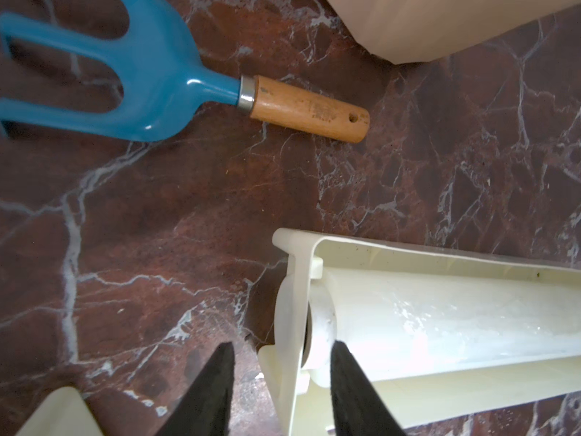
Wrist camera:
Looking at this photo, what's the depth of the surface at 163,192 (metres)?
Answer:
0.139 m
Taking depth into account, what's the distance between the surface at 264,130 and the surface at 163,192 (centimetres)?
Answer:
7.2 cm
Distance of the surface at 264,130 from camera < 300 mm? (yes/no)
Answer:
Yes
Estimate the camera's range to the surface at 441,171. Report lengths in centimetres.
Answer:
22.2 cm
